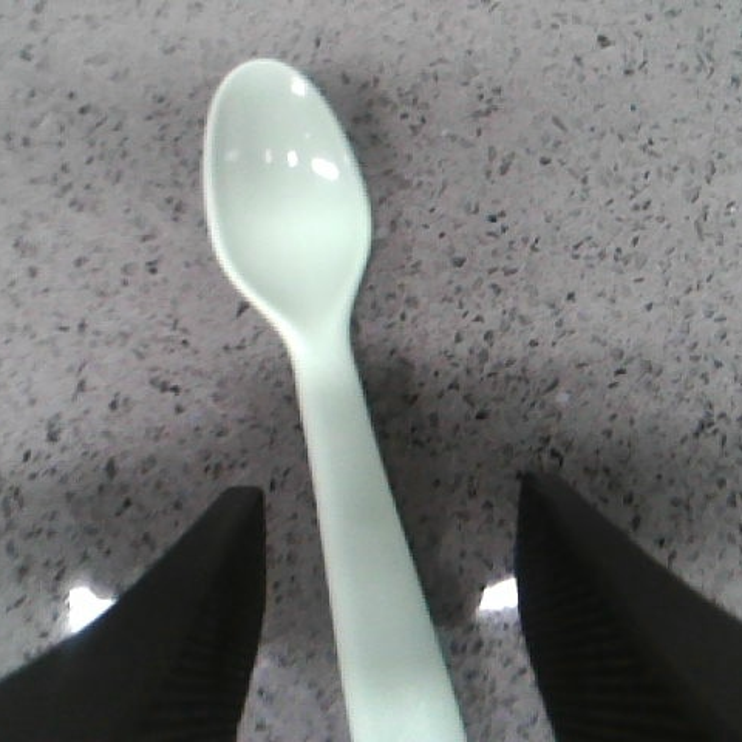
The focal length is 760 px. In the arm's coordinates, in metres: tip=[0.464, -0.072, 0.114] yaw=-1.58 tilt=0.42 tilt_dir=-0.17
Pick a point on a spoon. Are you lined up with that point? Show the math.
Spoon: at (283, 184)
Spot straight below the gripper: (375, 496)
Gap right in the picture ≈ -0.019 m
Gap up in the picture ≈ 0.062 m
Picture right, in the arm's axes = (cos(yaw), sin(yaw)) = (cos(-1.58), sin(-1.58)) = (-0.009, -1.000)
Picture up, in the arm's axes = (-sin(yaw), cos(yaw)) = (1.000, -0.009)
Move = gap right · picture right + gap up · picture up = -0.019 · (-0.009, -1.000) + 0.062 · (1.000, -0.009) = (0.062, 0.018) m
New position = tip + move = (0.464, -0.072) + (0.062, 0.018) = (0.526, -0.054) m
Length of the move = √(0.062² + 0.018²) = 0.065 m
Lined up (within 0.02 m)? 0.065 ≥ 0.02, so no
